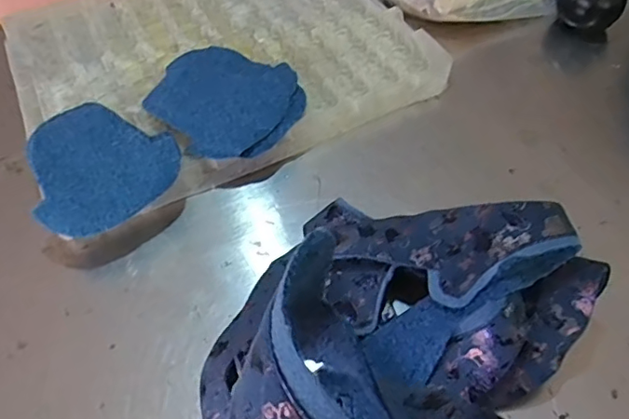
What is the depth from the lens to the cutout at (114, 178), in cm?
50.0
